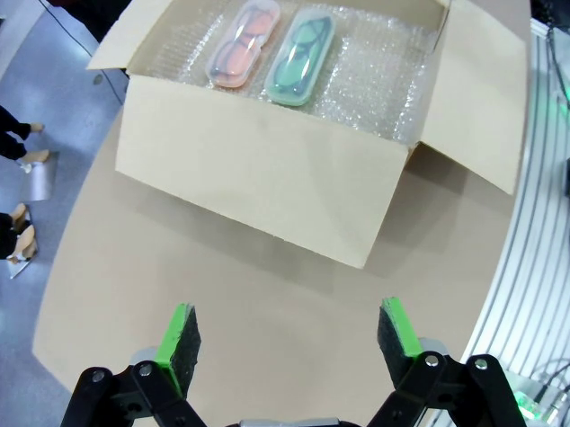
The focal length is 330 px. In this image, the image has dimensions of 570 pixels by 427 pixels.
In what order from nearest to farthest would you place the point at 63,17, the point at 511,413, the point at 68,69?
the point at 511,413 < the point at 68,69 < the point at 63,17

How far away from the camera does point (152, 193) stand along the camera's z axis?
430mm

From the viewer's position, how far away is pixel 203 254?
0.400 meters

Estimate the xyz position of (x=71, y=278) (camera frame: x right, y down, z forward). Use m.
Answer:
(-0.334, 0.100, 0.426)

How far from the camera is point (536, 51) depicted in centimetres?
40.4

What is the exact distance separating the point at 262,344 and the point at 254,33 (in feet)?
1.394

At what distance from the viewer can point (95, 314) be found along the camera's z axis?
0.407 meters

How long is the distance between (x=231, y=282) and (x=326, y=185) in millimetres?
170

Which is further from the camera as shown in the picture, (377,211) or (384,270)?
(384,270)

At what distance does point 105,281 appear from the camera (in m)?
0.415

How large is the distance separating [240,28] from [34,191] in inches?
76.03

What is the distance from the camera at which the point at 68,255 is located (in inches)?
17.12

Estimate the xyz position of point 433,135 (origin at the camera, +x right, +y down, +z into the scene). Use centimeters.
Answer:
(14.1, -7.4, 28.0)

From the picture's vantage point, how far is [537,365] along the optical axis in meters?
0.317

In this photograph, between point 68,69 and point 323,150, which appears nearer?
point 323,150

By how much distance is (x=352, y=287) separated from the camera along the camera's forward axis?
0.366 m

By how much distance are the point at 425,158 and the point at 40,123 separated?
2368 millimetres

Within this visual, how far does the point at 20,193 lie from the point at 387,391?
2322 millimetres

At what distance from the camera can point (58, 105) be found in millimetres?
1751

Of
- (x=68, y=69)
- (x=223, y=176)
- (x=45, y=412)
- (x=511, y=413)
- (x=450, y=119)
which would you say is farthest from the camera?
(x=68, y=69)

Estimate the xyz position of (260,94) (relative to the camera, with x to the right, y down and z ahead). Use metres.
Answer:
(-0.034, -0.163, 0.426)

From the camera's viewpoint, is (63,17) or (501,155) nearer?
(501,155)

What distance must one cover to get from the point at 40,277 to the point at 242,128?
1.888 metres
